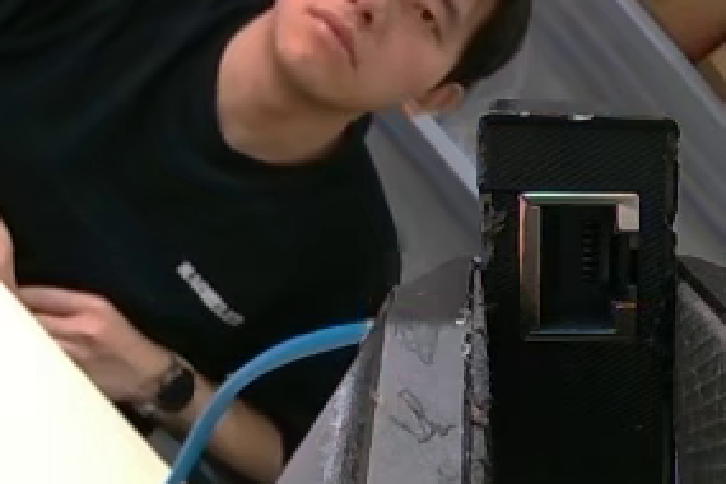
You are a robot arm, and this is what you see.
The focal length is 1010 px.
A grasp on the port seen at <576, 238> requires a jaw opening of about 1.2 cm.
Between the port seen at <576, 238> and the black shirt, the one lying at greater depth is the black shirt.
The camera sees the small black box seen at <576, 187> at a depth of 10.4 cm.
